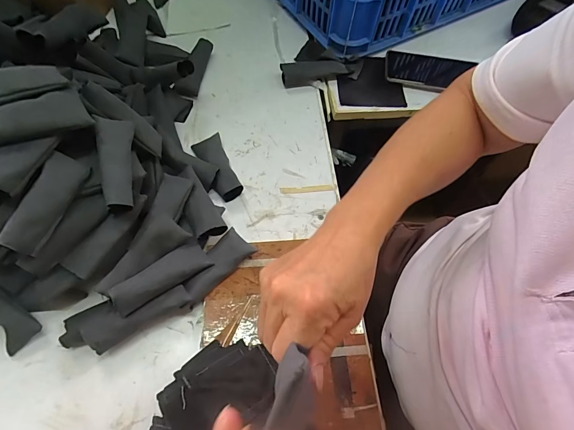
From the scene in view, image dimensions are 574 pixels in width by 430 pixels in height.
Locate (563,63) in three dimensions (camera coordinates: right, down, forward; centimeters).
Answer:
(18.4, -10.1, 22.7)

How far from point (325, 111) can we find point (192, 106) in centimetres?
21.1

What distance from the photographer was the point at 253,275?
40.4cm

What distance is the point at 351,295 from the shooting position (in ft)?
0.697

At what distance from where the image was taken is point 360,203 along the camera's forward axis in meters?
0.262

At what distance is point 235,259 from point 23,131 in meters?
0.239

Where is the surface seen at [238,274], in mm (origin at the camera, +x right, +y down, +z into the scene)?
(-58, 71, 403)

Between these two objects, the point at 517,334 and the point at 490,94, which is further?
the point at 490,94

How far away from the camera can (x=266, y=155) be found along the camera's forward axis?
1.636 ft

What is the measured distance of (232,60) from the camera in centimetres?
58.0

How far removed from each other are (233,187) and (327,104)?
0.707 ft

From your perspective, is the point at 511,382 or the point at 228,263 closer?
the point at 511,382

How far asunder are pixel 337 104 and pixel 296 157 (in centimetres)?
11.6

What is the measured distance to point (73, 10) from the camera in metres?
0.457

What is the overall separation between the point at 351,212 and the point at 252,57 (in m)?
0.434

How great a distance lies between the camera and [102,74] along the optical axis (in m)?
0.461

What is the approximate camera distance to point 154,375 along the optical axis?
0.360 meters

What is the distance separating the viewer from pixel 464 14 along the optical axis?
64.5 centimetres

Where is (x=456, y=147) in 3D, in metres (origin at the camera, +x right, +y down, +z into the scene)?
(0.150, -0.060, 0.300)

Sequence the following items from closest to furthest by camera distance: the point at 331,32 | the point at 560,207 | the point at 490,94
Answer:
the point at 560,207, the point at 490,94, the point at 331,32

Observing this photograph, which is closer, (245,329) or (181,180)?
(245,329)

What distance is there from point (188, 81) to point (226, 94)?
60 mm

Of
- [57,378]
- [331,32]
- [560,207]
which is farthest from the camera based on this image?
[331,32]
